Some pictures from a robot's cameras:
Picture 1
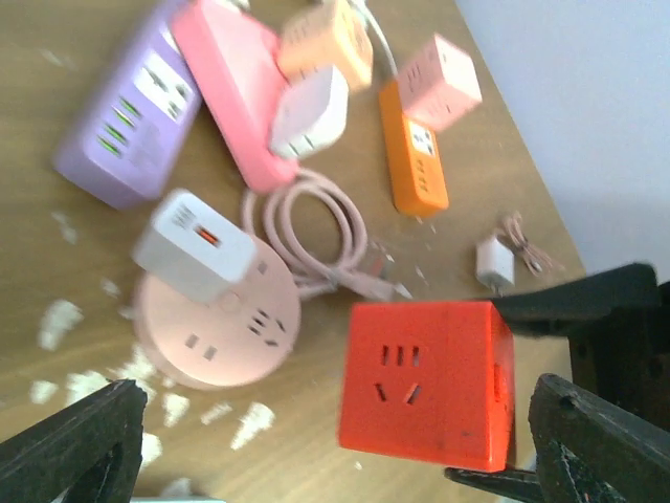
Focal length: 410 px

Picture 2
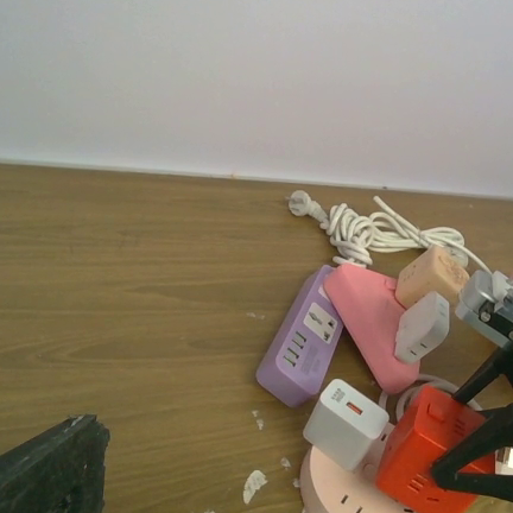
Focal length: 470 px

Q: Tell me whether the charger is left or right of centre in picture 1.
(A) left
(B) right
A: (A)
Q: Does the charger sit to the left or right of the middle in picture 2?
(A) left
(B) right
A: (B)
